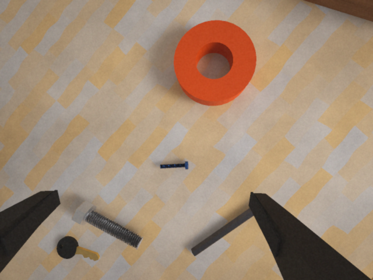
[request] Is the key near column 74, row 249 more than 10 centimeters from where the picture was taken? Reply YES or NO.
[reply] YES.
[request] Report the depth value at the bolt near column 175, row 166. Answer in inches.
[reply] 6.9 inches.
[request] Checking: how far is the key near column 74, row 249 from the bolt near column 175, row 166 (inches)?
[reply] 5.1 inches.
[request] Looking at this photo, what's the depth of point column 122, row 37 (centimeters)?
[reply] 18.9 centimeters.
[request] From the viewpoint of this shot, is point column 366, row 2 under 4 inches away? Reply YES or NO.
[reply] NO.
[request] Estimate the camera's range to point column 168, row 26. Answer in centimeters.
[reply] 18.5 centimeters.
